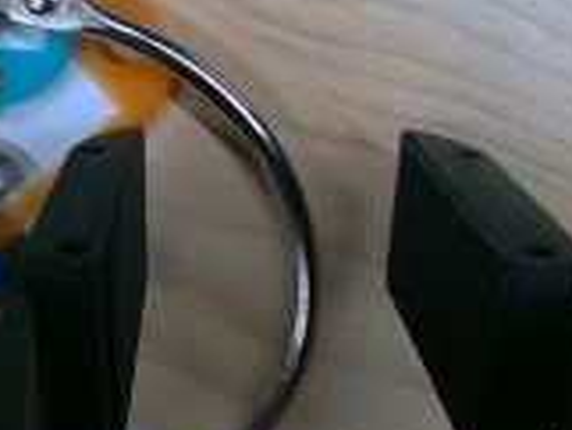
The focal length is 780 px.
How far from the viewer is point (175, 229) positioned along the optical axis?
0.380ft

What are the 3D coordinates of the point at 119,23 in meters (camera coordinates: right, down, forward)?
(-0.023, -0.026, 0.101)

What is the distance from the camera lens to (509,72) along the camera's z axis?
11.7cm

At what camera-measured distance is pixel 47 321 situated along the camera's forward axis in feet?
0.231

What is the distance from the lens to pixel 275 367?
12.3 centimetres

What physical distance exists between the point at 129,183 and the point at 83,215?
0.040 ft

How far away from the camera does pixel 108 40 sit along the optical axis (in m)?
0.103

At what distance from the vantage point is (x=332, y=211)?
0.388 feet

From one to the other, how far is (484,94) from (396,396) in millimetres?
49

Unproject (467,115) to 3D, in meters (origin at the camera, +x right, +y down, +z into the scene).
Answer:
(0.027, -0.015, 0.118)

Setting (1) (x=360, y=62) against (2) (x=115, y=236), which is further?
(1) (x=360, y=62)

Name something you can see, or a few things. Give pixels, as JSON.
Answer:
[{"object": "big steel ring", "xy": [264, 183]}]

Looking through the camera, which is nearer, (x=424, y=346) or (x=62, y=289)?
(x=62, y=289)

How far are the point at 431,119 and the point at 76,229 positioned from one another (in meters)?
0.062

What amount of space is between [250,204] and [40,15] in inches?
1.60

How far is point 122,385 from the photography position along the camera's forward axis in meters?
0.079

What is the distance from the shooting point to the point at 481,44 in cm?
11.5

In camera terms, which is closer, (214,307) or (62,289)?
(62,289)
